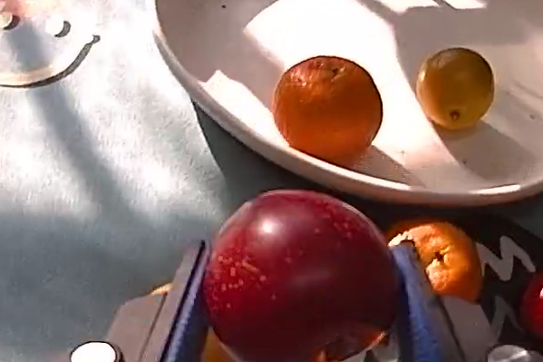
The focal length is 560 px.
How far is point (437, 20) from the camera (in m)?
0.348
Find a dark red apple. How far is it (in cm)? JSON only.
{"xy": [301, 282], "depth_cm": 9.5}
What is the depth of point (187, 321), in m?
0.091
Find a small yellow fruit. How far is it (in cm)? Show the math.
Pixel: (458, 82)
Opposite edges: (455, 48), (455, 129)
Size in pixels = 129 - 48 = 81 px
Actual size ≈ 3.9 cm
Distance = focal length * actual size / size in pixels = 560 * 3.9 / 81 = 27.0 cm
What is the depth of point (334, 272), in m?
0.097
